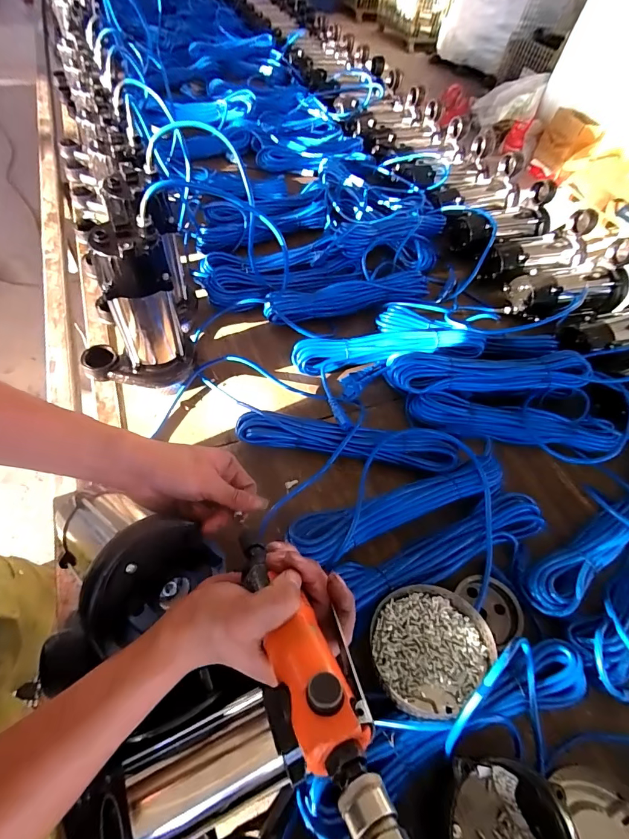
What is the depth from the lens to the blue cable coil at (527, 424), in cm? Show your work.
Edges: (405, 407), (622, 441)
Physical size parallel to the image plane ≈ 36.8 cm
Apparent size = √((622 − 405)² + (441 − 407)²) = 220 px
Focal length ≈ 400 px
Distance = focal length × physical size / apparent size = 400 × 36.8 / 220 = 66.9 cm
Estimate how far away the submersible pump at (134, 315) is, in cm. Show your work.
Edges: (126, 227), (126, 383)
Physical size parallel to the image plane ≈ 23.2 cm
Apparent size = 383 − 227 = 156 px
Distance = focal length × physical size / apparent size = 400 × 23.2 / 156 = 59.5 cm
